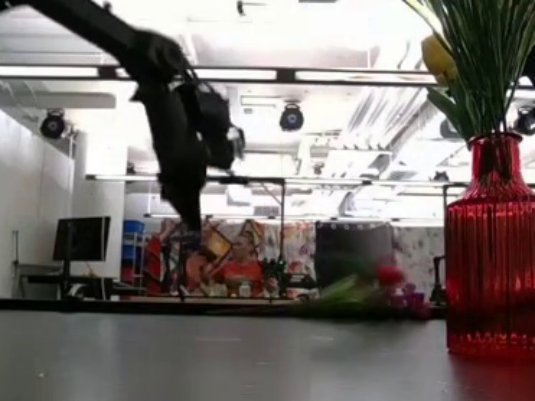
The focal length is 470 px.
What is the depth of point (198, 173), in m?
0.643
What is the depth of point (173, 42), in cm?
66.2
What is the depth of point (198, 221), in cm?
65.8
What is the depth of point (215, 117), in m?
0.714
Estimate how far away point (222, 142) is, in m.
0.671
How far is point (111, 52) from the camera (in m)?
0.640
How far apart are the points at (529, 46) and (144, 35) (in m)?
0.472
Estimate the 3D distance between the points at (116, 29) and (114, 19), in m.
0.013
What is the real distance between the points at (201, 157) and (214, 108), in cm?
15.9
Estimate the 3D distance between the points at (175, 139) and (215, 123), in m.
0.093
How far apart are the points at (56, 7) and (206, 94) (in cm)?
23.3
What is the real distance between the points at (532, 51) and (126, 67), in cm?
51.0
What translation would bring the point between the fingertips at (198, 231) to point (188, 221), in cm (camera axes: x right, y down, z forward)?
-1.3, -1.4, -0.9
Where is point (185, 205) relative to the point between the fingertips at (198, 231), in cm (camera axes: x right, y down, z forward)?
-1.6, -3.5, -1.2
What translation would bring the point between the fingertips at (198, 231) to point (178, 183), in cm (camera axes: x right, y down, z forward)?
-2.3, -6.3, -3.0
